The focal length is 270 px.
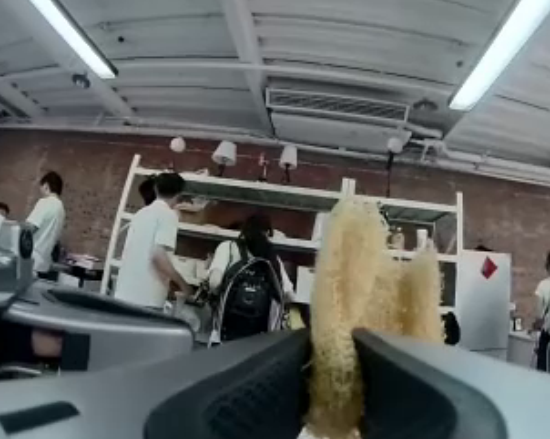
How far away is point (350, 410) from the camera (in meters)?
0.098

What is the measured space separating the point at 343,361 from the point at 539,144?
3771 mm

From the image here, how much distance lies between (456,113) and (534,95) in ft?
2.492

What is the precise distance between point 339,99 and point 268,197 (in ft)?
3.624

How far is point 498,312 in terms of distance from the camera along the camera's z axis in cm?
177.1

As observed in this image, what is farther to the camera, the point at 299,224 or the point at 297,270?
the point at 299,224

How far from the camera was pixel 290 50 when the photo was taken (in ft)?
6.559

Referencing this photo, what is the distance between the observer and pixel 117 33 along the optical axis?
6.798 feet

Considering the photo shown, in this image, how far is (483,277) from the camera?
1.846 meters

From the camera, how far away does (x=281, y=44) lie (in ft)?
6.438

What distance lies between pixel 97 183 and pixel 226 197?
184.3cm

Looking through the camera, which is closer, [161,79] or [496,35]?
[496,35]

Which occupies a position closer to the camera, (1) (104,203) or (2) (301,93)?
(2) (301,93)

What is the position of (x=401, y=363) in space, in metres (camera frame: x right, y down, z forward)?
(0.037, 0.046, 0.074)

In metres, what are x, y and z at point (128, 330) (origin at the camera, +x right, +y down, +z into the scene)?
(-0.077, 0.057, 0.135)

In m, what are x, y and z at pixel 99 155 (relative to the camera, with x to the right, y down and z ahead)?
(-2.353, -0.790, 3.395)

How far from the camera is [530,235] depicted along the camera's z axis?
2.337 meters

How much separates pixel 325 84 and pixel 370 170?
3.496 feet

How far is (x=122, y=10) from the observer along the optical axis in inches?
70.71

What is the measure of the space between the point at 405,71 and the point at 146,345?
8.010 feet

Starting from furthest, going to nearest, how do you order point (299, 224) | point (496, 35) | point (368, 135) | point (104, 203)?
point (104, 203) → point (299, 224) → point (368, 135) → point (496, 35)

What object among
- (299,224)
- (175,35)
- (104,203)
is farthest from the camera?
(104,203)

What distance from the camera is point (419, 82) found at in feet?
6.056
